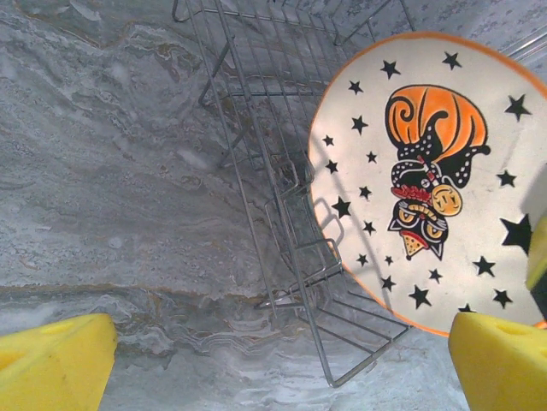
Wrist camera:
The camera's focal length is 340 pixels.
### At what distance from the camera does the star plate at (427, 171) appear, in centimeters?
23.8

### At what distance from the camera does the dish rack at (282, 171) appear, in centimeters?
41.4

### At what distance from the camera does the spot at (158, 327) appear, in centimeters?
29.1

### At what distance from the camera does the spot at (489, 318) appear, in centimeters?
8.4

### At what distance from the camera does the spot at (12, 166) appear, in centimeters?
26.6

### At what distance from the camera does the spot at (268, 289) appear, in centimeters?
35.8

